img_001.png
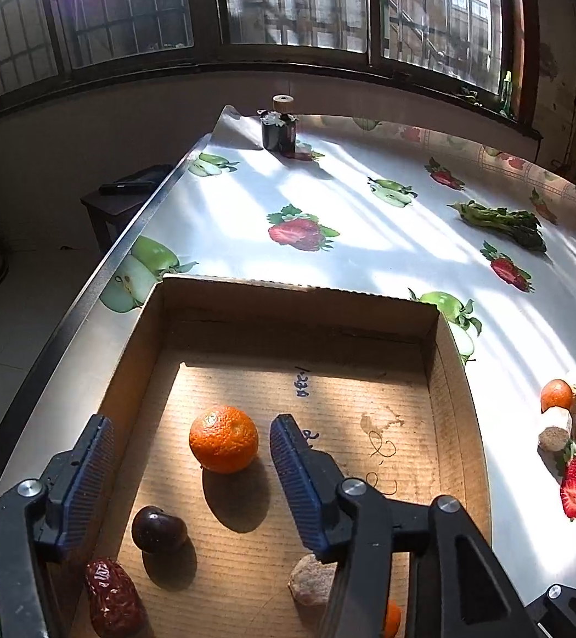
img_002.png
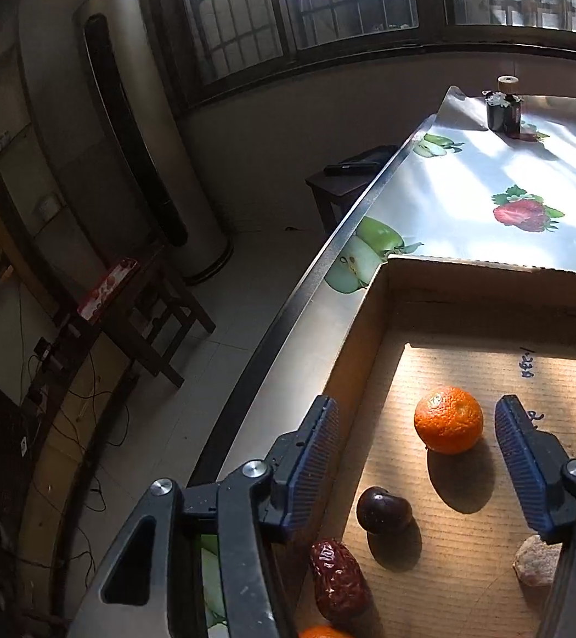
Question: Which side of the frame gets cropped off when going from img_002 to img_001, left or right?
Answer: Left.

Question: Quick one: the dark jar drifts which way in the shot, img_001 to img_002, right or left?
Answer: Right.

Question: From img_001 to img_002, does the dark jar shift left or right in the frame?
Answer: Right.

